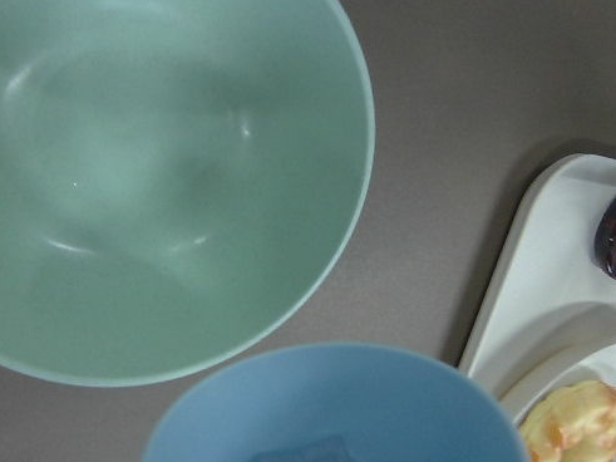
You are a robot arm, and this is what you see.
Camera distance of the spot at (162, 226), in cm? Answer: 21.8 cm
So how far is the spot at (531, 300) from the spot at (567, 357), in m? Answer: 0.055 m
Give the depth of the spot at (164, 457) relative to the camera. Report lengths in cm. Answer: 13.8 cm
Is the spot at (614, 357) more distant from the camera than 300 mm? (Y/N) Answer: Y
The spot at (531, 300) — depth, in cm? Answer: 33.8 cm
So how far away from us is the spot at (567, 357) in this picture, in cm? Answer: 36.2 cm
